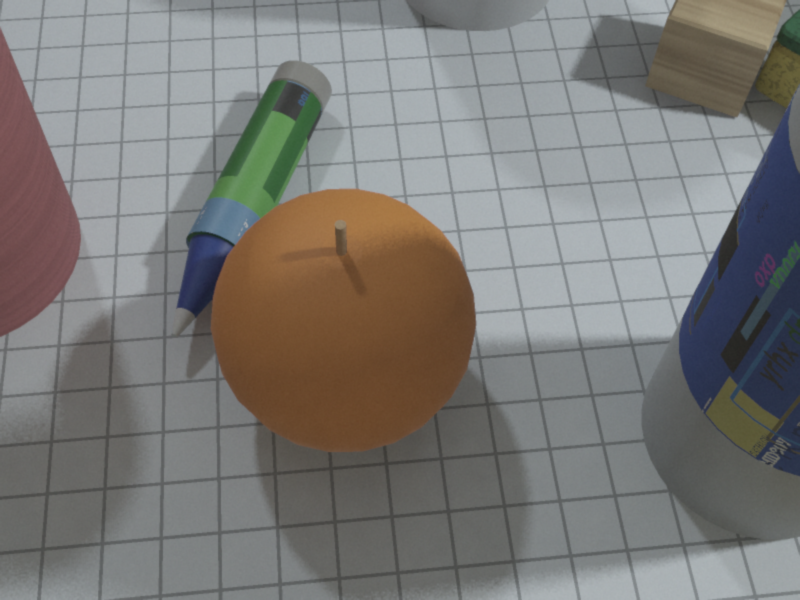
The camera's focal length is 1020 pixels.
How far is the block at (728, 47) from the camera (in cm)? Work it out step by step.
Real size ≈ 3.1 cm
Opposite edges: (665, 26), (763, 59)
Apparent size = sqrt((763 - 665)^2 + (59 - 26)^2) = 103 px
Depth = focal length * real size / apparent size = 1020 * 3.1 / 103 = 30.7 cm
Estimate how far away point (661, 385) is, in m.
0.256
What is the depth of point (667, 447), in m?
0.258
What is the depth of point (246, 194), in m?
0.290
